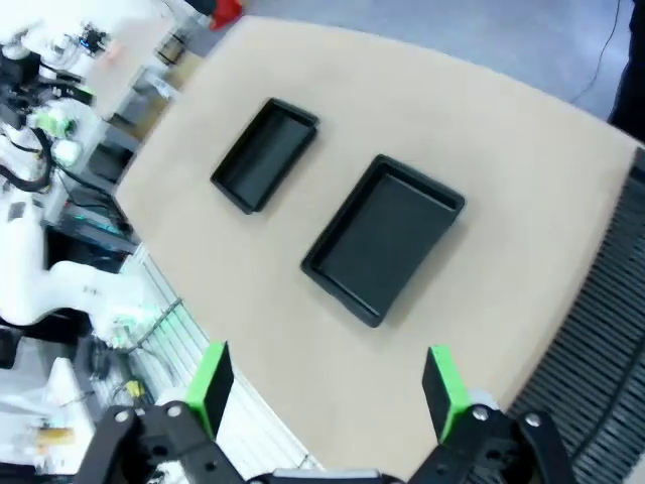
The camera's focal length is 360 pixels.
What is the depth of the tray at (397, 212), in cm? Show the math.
True span ≈ 18.9 cm
Edges: (337, 298), (424, 175)
Span in the image = √((424 - 337)² + (298 - 175)²) = 151 px
Distance = focal length × true span / span in the image = 360 × 18.9 / 151 = 45.1 cm
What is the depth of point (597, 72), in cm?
116.8
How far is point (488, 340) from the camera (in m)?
0.37
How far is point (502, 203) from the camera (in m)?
0.41
